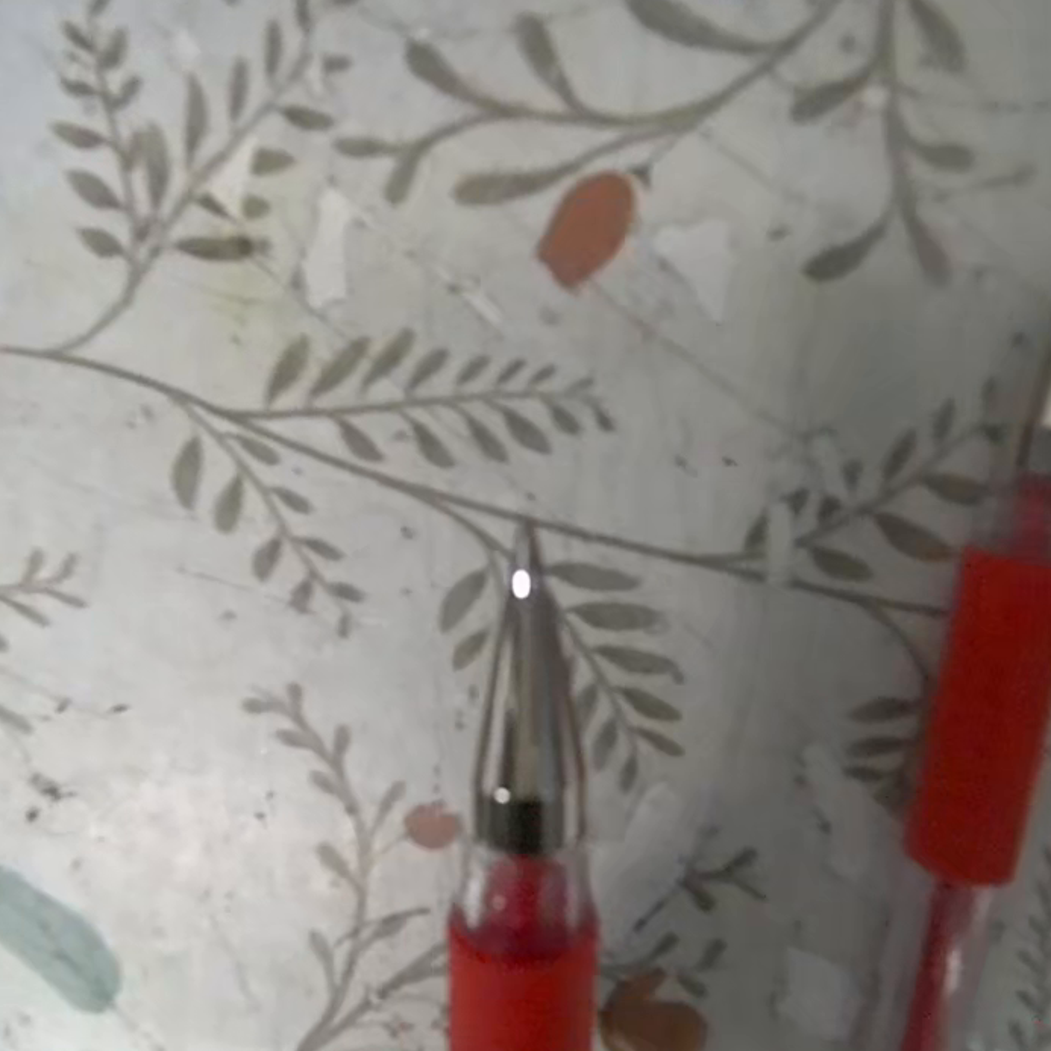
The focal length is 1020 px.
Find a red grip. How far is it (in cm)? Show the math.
Pixel: (1016, 599)
Edge pixels: (957, 881), (1025, 559)
Span in the image = √((1025 − 957)² + (881 − 559)²) = 329 px
Physical span ≈ 2.9 cm
Distance = focal length × physical span / span in the image = 1020 × 2.9 / 329 = 9.0 cm
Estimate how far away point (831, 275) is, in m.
0.10
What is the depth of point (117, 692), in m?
0.12
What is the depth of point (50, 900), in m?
0.12
